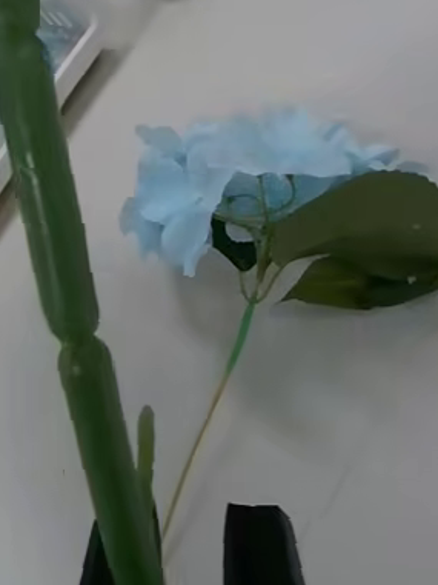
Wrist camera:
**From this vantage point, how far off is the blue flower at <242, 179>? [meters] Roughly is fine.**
Maybe 0.29 m.

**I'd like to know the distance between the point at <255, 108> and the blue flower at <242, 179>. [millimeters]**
Estimated: 176 mm.

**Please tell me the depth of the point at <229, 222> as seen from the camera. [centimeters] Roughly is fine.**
32 cm or so.

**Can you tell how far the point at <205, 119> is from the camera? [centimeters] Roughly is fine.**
Close to 48 cm.

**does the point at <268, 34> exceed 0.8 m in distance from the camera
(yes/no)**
No.

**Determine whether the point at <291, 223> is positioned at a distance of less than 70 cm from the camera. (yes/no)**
Yes.

